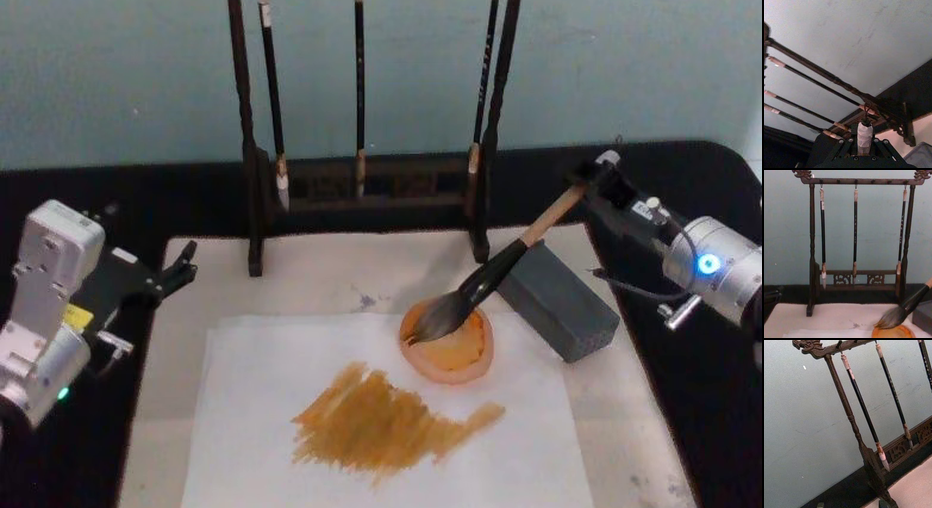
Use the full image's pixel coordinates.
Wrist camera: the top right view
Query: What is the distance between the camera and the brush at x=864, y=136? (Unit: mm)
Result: 135 mm
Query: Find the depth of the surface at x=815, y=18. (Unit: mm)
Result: 342 mm
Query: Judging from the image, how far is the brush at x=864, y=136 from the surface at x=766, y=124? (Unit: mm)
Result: 1037 mm
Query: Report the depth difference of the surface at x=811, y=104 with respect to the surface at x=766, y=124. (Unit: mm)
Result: -300 mm
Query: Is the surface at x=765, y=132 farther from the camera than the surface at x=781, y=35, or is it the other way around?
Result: the surface at x=765, y=132
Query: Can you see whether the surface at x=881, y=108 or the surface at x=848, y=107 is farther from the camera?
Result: the surface at x=848, y=107
